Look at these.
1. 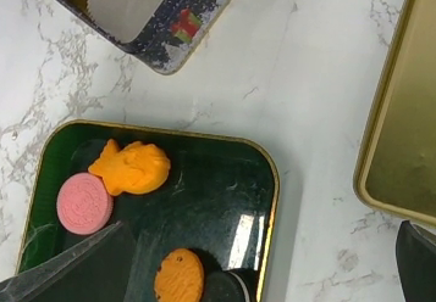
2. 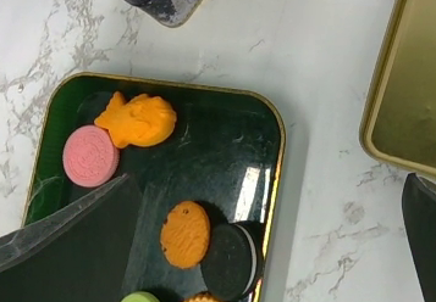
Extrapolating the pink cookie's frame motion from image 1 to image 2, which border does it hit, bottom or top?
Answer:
top
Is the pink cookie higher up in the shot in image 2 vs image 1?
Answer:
yes
